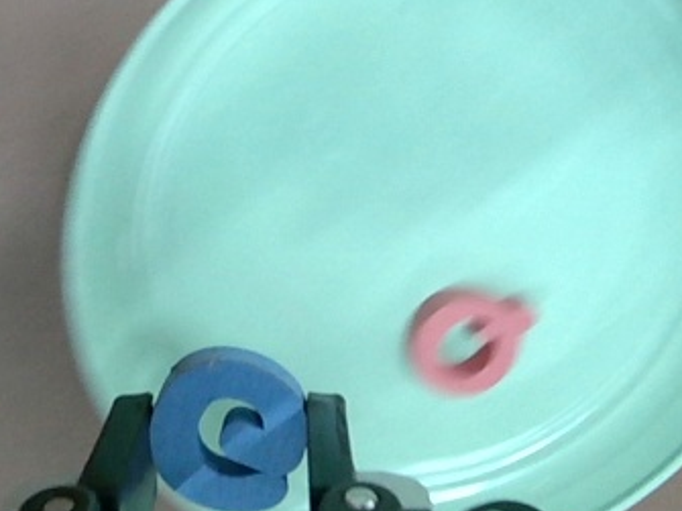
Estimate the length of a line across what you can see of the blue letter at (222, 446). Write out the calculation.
Physical size ≈ 3.2 cm
Opposite edges: (198, 504), (262, 354)
Apparent size = √((262 - 198)² + (504 - 354)²) = 163 px
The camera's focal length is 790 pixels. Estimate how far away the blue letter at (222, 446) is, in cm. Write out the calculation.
Depth = focal length · physical size / apparent size = 790 · 3.2 / 163 = 15.5 cm
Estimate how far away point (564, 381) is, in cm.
24.2
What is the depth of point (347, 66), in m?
0.213
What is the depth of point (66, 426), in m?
0.234
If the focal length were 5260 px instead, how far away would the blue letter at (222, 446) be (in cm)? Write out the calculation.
Depth = focal length · physical size / apparent size = 5260 · 3.2 / 163 = 103.3 cm
